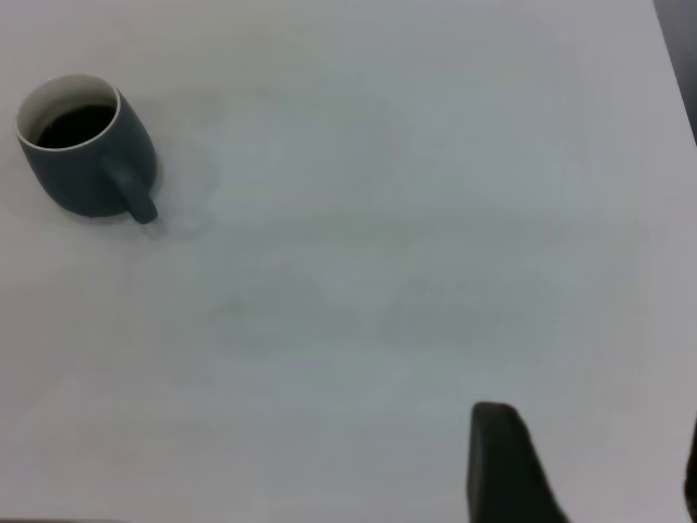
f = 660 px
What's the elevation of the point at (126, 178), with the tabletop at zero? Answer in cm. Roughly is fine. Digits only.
5
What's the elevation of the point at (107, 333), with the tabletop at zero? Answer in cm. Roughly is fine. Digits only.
0
